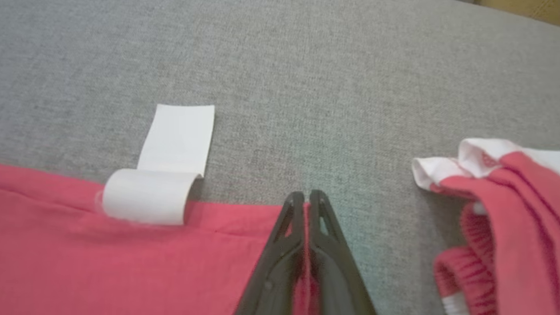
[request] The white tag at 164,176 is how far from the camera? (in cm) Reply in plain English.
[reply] The z-distance from the camera to the white tag at 164,176 is 10.4 centimetres.
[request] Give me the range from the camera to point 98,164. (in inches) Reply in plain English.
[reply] From where the picture was taken, point 98,164 is about 4.5 inches away.
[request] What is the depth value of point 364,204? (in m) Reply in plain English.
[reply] Looking through the camera, point 364,204 is about 0.111 metres away.
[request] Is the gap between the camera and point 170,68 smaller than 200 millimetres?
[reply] Yep.
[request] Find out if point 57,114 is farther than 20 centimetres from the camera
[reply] Nope.
